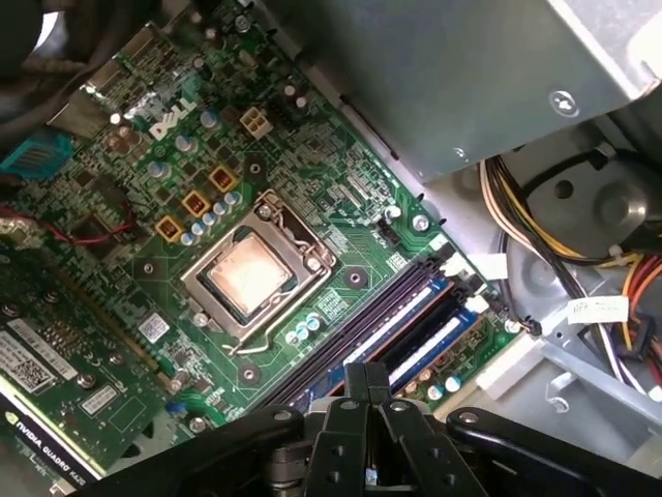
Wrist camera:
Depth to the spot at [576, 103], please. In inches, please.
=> That's 3.0 inches.
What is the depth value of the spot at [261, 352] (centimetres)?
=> Looks like 21.3 centimetres.
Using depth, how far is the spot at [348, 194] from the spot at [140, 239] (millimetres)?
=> approx 109 millimetres
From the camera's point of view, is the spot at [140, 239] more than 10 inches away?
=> No.
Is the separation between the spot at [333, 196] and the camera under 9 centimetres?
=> No.
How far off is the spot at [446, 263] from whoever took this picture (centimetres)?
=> That's 19.4 centimetres.
